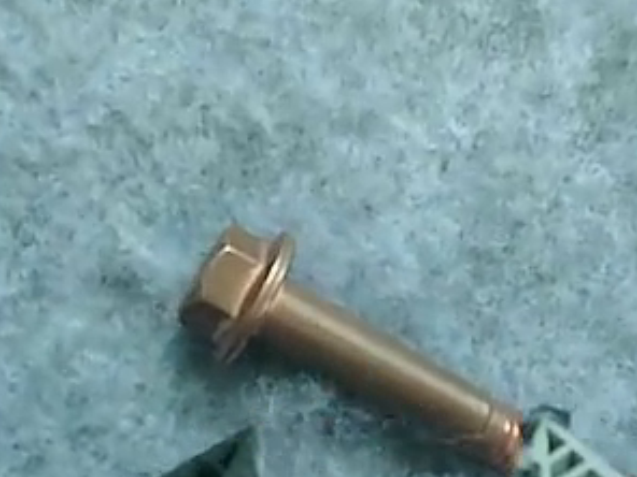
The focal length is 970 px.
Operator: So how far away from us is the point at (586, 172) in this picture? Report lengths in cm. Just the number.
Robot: 15.8
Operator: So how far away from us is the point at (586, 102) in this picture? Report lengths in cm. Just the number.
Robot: 16.0
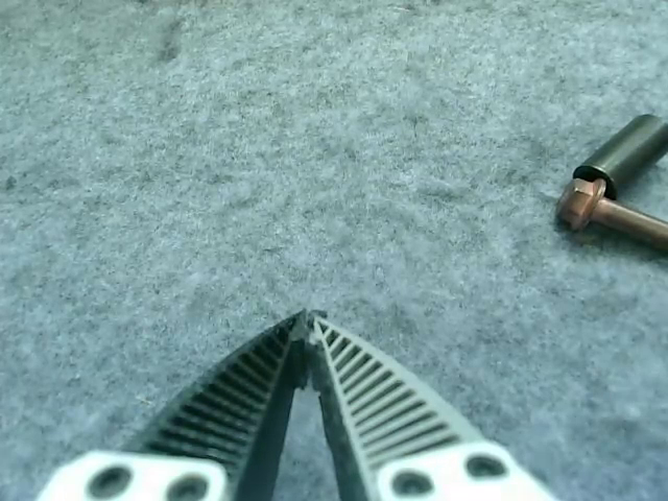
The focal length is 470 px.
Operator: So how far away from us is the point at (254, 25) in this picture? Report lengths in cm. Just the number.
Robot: 23.2
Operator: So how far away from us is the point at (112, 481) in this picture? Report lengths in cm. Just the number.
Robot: 7.1
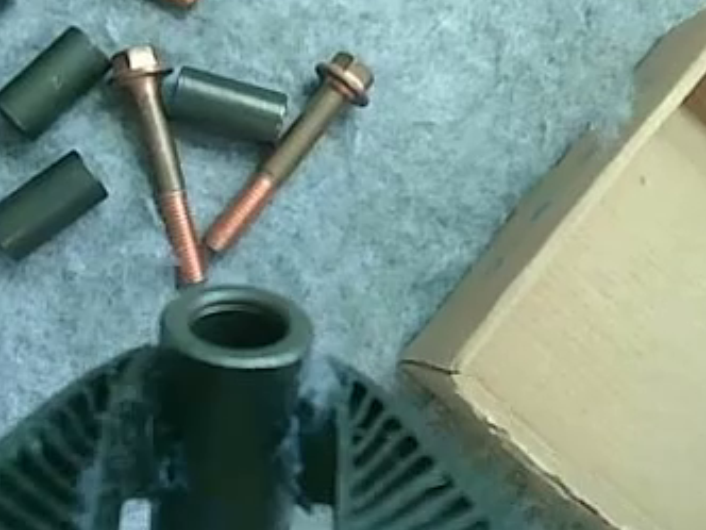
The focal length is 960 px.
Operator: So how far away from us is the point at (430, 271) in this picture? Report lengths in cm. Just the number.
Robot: 31.4
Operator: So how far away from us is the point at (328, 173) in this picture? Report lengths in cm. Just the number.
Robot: 30.9
